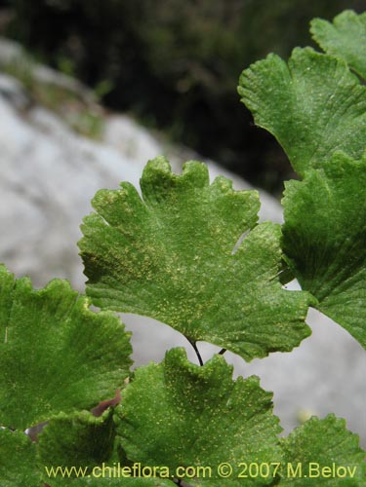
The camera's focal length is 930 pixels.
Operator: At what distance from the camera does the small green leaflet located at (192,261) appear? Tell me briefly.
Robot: Around 2.2 inches.
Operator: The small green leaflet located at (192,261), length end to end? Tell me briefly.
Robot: close to 0.6 inches
